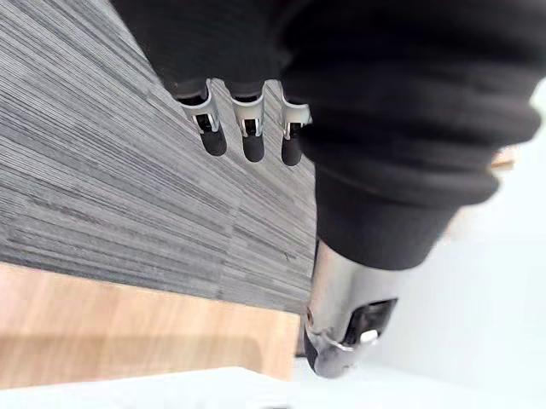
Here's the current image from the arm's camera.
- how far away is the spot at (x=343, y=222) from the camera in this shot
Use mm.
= 91
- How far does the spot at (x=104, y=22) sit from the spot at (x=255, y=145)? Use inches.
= 24.7
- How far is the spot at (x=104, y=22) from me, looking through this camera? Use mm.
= 544
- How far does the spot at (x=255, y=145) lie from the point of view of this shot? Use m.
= 0.169
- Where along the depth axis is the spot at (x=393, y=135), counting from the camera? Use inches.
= 2.6
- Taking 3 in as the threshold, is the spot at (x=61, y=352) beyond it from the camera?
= Yes.
